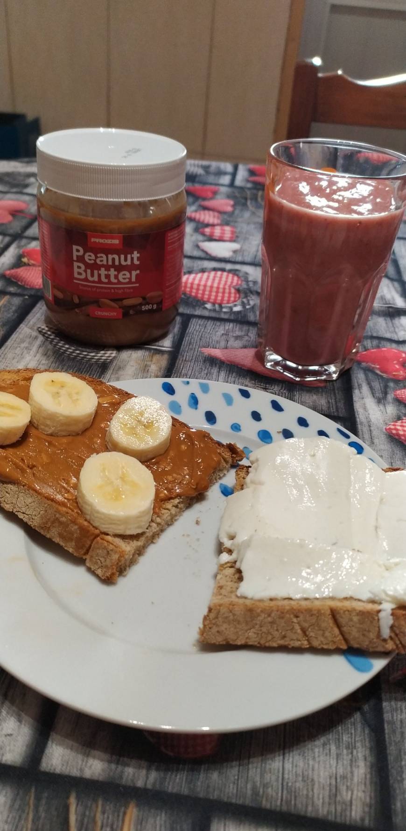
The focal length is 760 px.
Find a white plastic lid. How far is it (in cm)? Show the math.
Position in the image: (111, 164)
Edge pixels: (37, 158), (184, 169)
Size in pixels = sqrt((184 - 37)**2 + (169 - 158)**2) = 147 px
Physical size ~ 8.0 cm
Distance = focal length * physical size / size in pixels = 760 * 8.0 / 147 = 41.4 cm
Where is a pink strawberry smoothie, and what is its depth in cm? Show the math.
Position in the image: (323, 263)
Edge pixels: (301, 364), (341, 176)
Size in pixels = sqrt((341 - 301)**2 + (364 - 176)**2) = 192 px
Physical size ~ 10.6 cm
Distance = focal length * physical size / size in pixels = 760 * 10.6 / 192 = 42.0 cm
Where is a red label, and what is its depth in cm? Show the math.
Position in the image: (112, 270)
Edge pixels: (42, 265), (182, 273)
Size in pixels = sqrt((182 - 42)**2 + (273 - 265)**2) = 140 px
Physical size ~ 7.9 cm
Distance = focal length * physical size / size in pixels = 760 * 7.9 / 140 = 42.9 cm
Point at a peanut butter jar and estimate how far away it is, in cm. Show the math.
Position in the image: (111, 233)
Edge pixels: (106, 130), (116, 344)
Size in pixels = sqrt((116 - 106)**2 + (344 - 130)**2) = 214 px
Physical size ~ 11.9 cm
Distance = focal length * physical size / size in pixels = 760 * 11.9 / 214 = 42.3 cm
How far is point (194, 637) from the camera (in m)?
0.303
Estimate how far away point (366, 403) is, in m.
0.443
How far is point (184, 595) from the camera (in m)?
0.318
